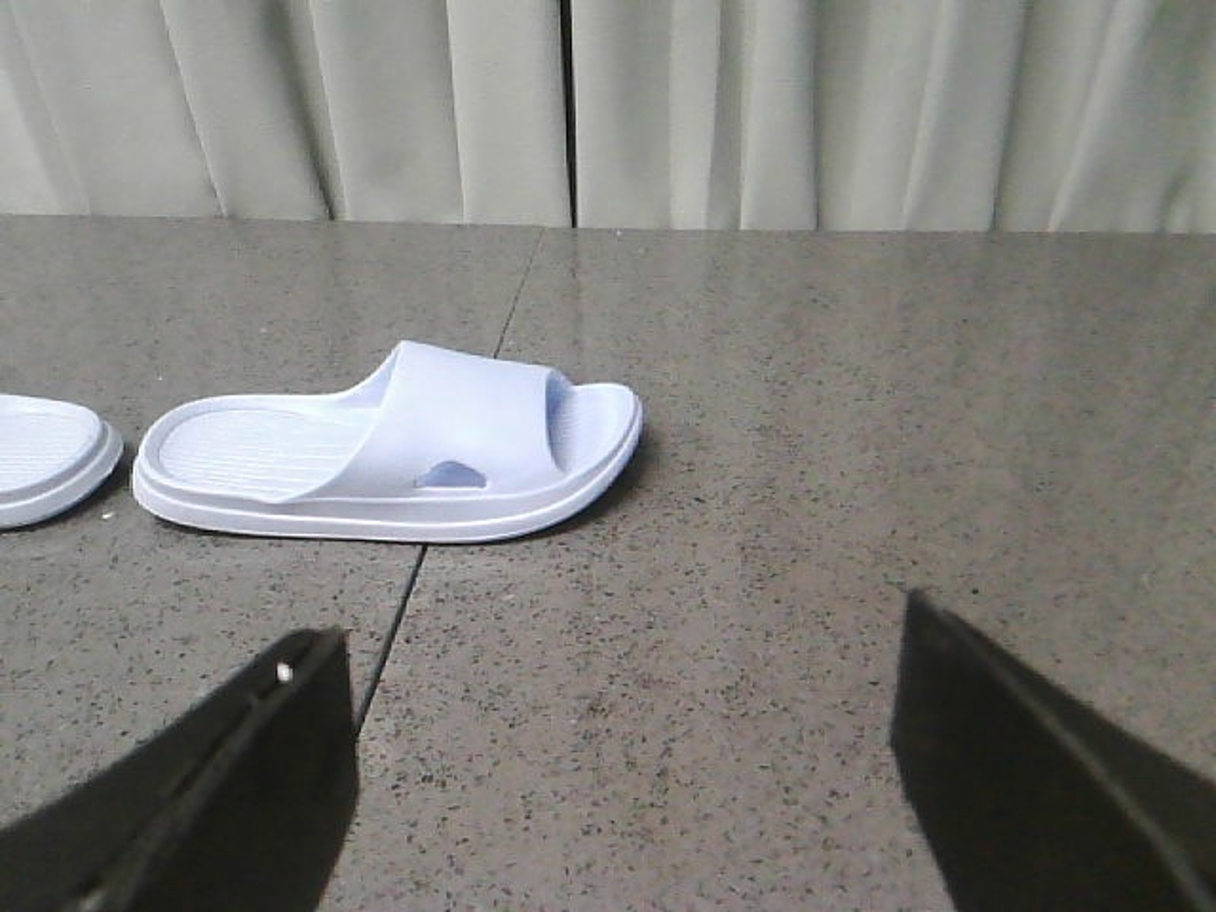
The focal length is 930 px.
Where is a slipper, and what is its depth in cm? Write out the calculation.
Position in the image: (449, 447)
Edges: (148, 431), (631, 452)
Size in the image = √((631 - 148)² + (452 - 431)²) = 483 px
True size ≈ 22.9 cm
Depth = focal length · true size / size in the image = 930 · 22.9 / 483 = 44.1 cm
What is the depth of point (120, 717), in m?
0.344
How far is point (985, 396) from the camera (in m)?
0.526
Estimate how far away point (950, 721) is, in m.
0.099
